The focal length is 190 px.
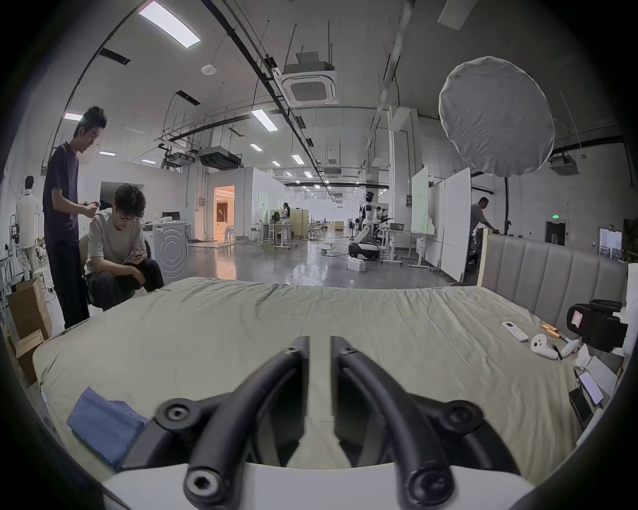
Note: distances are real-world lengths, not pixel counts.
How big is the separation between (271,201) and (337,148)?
11.453 feet

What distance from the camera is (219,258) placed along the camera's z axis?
13.748 feet

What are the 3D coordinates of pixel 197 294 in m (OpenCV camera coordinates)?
(-0.601, 0.191, 0.797)

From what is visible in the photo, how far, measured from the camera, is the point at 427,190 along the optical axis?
3336mm

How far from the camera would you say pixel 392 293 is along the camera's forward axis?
92.3cm

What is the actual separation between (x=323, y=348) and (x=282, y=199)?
24.196 feet

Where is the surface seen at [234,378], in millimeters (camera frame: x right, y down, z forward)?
(-197, 283, 350)

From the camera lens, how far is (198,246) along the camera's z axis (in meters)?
5.515

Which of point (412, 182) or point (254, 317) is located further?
point (412, 182)

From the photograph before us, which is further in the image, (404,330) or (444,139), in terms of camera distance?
(444,139)

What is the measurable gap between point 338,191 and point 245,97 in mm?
4532

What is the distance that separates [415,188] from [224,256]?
490.1cm

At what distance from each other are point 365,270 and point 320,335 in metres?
2.947

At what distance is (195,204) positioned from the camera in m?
6.004

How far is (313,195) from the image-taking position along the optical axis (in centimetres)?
694.1

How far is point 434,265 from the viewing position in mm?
3411

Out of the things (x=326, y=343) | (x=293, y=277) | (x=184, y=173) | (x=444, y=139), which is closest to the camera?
(x=326, y=343)

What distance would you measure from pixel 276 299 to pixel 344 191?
658.8 cm

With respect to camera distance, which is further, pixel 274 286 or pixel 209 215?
pixel 209 215

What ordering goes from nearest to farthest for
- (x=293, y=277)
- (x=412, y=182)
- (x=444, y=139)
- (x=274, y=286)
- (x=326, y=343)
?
(x=326, y=343) < (x=274, y=286) < (x=293, y=277) < (x=412, y=182) < (x=444, y=139)

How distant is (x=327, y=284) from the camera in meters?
2.572

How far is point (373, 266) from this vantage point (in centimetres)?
362.7

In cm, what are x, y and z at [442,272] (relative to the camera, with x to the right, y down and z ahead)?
(243.2, 32.6, 323.2)
